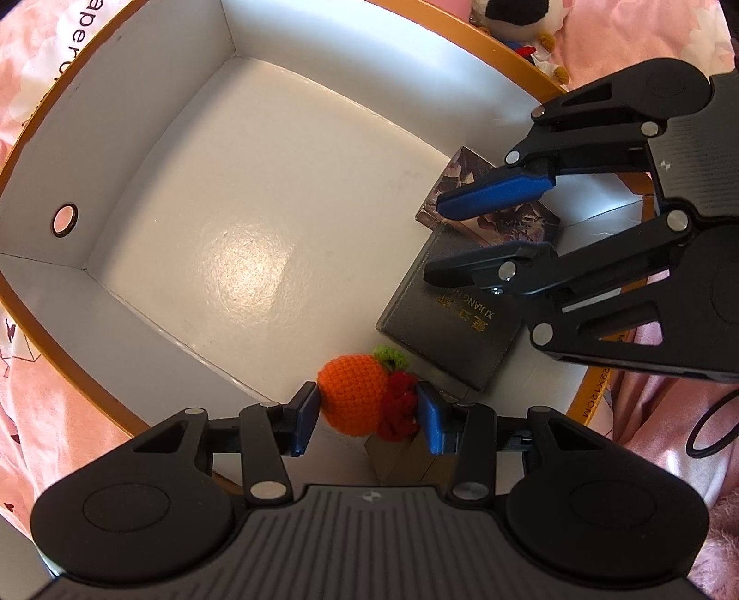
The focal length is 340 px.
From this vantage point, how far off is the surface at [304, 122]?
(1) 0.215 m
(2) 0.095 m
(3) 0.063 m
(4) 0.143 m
1
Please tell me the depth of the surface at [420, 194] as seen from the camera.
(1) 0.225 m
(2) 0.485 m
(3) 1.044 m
1
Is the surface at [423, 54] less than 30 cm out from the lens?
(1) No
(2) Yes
2
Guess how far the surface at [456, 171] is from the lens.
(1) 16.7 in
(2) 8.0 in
2
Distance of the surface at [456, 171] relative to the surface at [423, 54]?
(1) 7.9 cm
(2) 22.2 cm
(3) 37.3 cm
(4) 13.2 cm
1
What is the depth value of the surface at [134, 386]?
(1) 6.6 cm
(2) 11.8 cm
2
